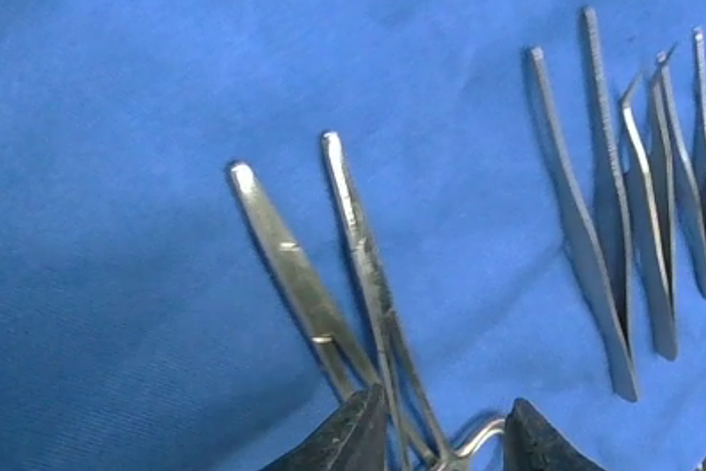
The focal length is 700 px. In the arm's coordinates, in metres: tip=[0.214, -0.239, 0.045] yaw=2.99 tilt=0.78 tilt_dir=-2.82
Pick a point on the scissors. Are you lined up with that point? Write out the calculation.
Scissors: at (445, 464)
Going straight down, the gripper lands at: (370, 356)
Offset right in the picture ≈ 0.022 m
Offset up in the picture ≈ -0.046 m
Picture right, in the arm's axes = (cos(yaw), sin(yaw)) = (cos(2.99), sin(2.99)) = (-0.989, 0.151)
Picture up, in the arm's axes = (-sin(yaw), cos(yaw)) = (-0.151, -0.989)
Move = offset right × picture right + offset up × picture up = 0.022 × (-0.989, 0.151) + (-0.046) × (-0.151, -0.989) = (-0.015, 0.049) m
Goal = tip + move = (0.214, -0.239) + (-0.015, 0.049) = (0.199, -0.190) m
Distance to move = √((-0.015)² + 0.049²) = 0.051 m
Lined up (within 0.02 m)? 0.051 ≥ 0.02, so no
